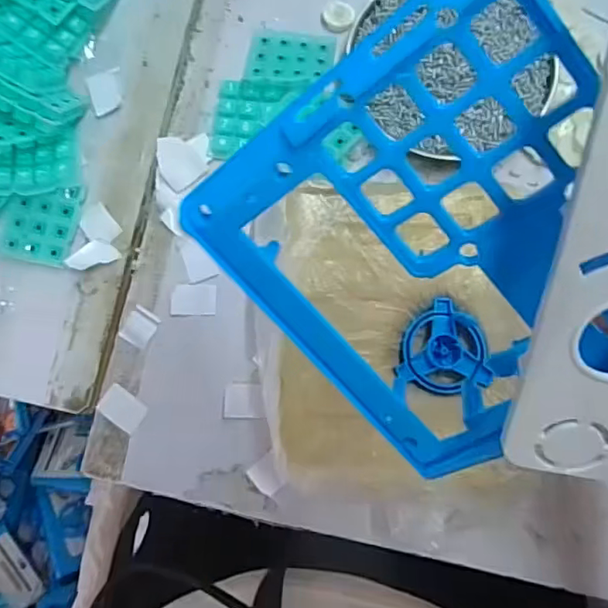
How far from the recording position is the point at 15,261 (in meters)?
0.34

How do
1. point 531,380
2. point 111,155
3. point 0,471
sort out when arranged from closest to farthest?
point 531,380 < point 111,155 < point 0,471

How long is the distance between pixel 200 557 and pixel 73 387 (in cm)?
25.1

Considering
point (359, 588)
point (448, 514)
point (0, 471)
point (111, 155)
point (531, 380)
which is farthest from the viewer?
point (0, 471)

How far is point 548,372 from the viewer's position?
0.433 ft

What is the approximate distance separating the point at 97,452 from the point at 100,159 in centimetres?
19.1

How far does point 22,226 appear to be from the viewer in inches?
13.43

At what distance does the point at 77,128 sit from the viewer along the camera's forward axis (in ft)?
1.13

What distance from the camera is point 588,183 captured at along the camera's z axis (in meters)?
0.11

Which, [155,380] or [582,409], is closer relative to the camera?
[582,409]

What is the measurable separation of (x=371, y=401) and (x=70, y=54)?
0.32 meters

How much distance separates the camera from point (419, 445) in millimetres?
187

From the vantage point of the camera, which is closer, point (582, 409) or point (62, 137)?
point (582, 409)

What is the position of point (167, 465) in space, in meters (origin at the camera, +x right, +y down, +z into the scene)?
(-0.088, 0.100, 0.351)

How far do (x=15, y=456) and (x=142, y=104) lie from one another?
672 millimetres

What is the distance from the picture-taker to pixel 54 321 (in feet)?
1.11

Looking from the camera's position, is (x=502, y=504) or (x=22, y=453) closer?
(x=502, y=504)

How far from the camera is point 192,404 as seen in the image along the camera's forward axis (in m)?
0.35

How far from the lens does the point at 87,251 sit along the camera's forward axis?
13.37 inches

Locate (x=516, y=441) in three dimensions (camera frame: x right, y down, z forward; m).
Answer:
(0.054, 0.034, 0.146)

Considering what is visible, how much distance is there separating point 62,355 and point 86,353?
0.050 ft

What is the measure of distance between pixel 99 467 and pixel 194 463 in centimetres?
6.0

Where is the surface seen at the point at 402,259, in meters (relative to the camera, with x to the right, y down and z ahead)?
(0.027, -0.013, 0.148)
